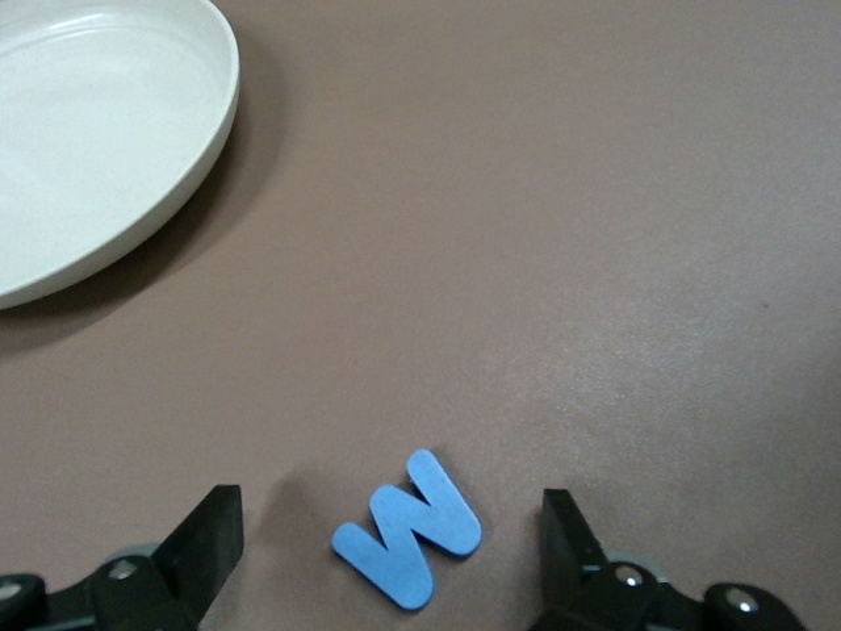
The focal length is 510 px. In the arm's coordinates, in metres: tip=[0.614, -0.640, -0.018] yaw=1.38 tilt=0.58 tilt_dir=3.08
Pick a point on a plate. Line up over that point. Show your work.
Plate: pixel (121, 88)
Spot straight below the gripper: (392, 513)
Error right in the picture ~ -0.139 m
Error up in the picture ~ 0.201 m
Picture right, in the arm's axes = (cos(yaw), sin(yaw)) = (cos(1.38), sin(1.38)) = (0.190, 0.982)
Picture up, in the arm's axes = (-sin(yaw), cos(yaw)) = (-0.982, 0.190)
Move = error right * picture right + error up * picture up = -0.139 * (0.190, 0.982) + 0.201 * (-0.982, 0.190) = (-0.224, -0.098) m
New position = tip + move = (0.614, -0.640) + (-0.224, -0.098) = (0.390, -0.738) m
Length of the move = sqrt((-0.224)**2 + (-0.098)**2) = 0.244 m
Lined up before the move (within 0.02 m)? 0.244 >= 0.02, so no
